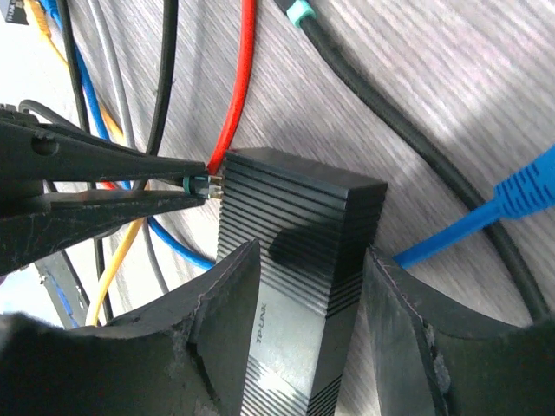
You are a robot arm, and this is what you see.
Query: Farther one, the surface at (25, 371) or the surface at (552, 122)?
Result: The surface at (552, 122)
Query: Depth order question: does the surface at (481, 282) come after the surface at (101, 16) going away from the camera?
Result: No
Query: Is the surface at (317, 197) nearer the camera than the surface at (545, 180), or is it the reverse?
Result: The surface at (545, 180)
Query: How far off is the surface at (545, 180) from the surface at (540, 117)?
Result: 0.026 metres
Query: How much distance separates the camera from the surface at (540, 117)?
Result: 0.103 metres
